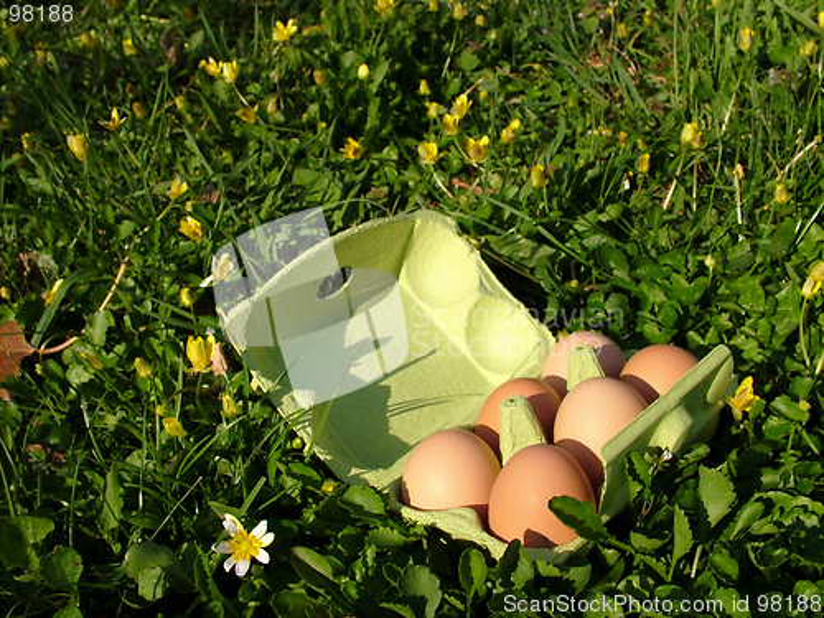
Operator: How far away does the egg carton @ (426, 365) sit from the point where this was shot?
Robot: Approx. 593 millimetres
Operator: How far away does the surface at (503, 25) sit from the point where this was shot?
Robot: Approx. 805 millimetres
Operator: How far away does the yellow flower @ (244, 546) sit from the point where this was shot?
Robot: Approx. 476 millimetres
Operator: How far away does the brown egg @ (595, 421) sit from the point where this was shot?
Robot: Approx. 476 millimetres
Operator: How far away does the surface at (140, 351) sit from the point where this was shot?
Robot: Approx. 594 millimetres
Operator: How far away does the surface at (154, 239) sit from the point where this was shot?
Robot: Approx. 634 millimetres
